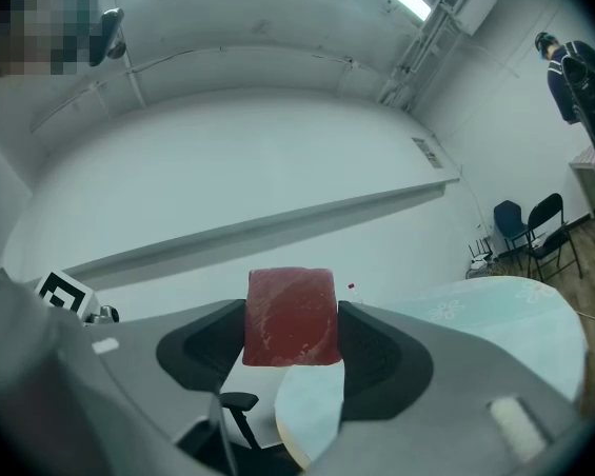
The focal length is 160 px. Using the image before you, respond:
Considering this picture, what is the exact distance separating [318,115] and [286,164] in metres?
0.846

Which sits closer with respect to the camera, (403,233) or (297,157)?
(297,157)

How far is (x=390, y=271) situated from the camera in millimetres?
1139

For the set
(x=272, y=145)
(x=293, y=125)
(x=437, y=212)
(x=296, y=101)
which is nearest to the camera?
(x=272, y=145)

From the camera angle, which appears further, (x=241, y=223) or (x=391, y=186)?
(x=391, y=186)

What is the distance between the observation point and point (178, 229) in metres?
0.756

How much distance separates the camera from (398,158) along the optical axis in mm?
1414

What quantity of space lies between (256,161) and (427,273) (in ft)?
5.613

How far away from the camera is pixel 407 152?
1.518 m

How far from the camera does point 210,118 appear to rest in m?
1.051

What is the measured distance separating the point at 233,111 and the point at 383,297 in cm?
199.6

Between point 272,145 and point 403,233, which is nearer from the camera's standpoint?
point 272,145

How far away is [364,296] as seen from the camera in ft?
3.382

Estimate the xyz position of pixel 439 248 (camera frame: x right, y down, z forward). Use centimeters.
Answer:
(149.8, 12.4, 136.0)

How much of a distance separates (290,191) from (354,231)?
58.3cm

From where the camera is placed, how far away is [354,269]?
1084mm

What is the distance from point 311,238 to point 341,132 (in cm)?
110.3

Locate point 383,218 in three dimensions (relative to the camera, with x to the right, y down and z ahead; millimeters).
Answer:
(762, -166, 1299)

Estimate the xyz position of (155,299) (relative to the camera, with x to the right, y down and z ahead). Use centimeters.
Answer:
(-85.6, 38.6, 74.2)

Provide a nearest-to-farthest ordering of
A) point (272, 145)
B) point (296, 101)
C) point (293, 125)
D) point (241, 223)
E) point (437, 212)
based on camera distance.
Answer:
1. point (241, 223)
2. point (272, 145)
3. point (293, 125)
4. point (296, 101)
5. point (437, 212)

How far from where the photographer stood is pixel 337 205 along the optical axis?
3.735 feet

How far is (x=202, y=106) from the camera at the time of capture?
108.5 cm

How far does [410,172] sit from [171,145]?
219.2 cm
